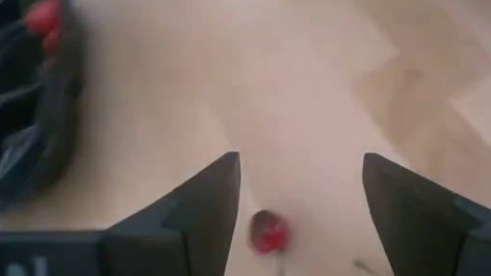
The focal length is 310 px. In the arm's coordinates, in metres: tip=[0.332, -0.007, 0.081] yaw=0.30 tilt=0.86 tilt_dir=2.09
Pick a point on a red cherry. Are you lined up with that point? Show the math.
Red cherry: pixel (41, 19)
Spot straight below the gripper: (331, 218)
Error right in the image: about -0.254 m
Error up in the image: about 0.181 m
Image right, in the arm's axes = (cos(yaw), sin(yaw)) = (cos(0.30), sin(0.30)) = (0.955, 0.296)
Image up, in the arm's axes = (-sin(yaw), cos(yaw)) = (-0.296, 0.955)
Move = error right * image right + error up * image up = -0.254 * (0.955, 0.296) + 0.181 * (-0.296, 0.955) = (-0.296, 0.098) m
Goal = tip + move = (0.332, -0.007) + (-0.296, 0.098) = (0.036, 0.091) m
Distance to move = sqrt((-0.296)^2 + 0.098^2) = 0.312 m
Lined up (within 0.02 m)? 0.312 >= 0.02, so no
